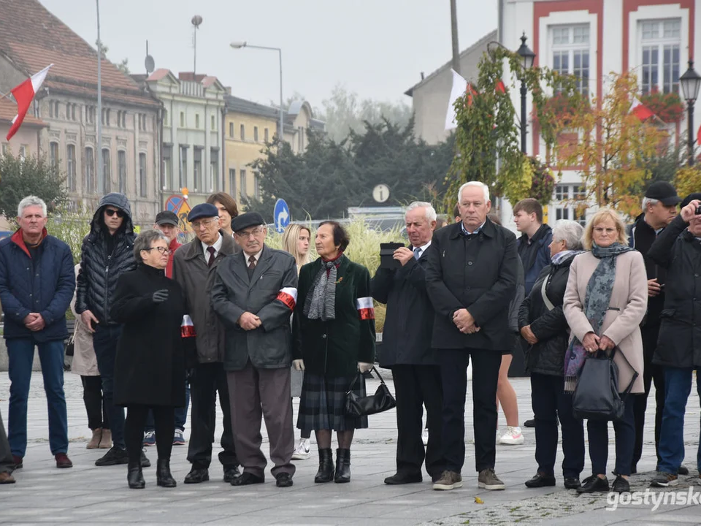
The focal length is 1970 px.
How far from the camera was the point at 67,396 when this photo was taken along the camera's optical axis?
24.8 m

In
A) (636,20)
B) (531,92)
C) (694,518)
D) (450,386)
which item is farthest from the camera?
(636,20)

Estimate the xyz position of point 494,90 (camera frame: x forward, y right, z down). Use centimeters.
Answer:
(3870, 284, -340)

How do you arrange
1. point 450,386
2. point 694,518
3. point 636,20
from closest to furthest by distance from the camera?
point 694,518 < point 450,386 < point 636,20

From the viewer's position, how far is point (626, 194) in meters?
48.9

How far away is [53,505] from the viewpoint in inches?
499

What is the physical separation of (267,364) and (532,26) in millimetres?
52017

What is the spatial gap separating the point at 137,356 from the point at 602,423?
3.37 metres

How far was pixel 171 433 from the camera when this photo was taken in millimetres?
14038

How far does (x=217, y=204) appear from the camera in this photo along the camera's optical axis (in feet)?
52.5

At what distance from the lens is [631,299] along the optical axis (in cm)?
1250

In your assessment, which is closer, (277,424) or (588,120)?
(277,424)

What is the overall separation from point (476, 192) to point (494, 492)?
2.03m

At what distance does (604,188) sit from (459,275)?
3372 centimetres

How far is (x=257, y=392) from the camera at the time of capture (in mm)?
14035

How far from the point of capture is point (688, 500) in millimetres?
11937

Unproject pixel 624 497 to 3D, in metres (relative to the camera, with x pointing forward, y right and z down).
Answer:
(12.14, 1.69, 1.45)

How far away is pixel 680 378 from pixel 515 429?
378 cm

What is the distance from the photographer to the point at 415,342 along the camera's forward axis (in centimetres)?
1350

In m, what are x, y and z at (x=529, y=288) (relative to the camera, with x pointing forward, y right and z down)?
(17.58, 1.60, 0.23)

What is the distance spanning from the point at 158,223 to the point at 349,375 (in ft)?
15.6

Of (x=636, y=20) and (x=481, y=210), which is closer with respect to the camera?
(x=481, y=210)

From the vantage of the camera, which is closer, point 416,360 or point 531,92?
point 416,360
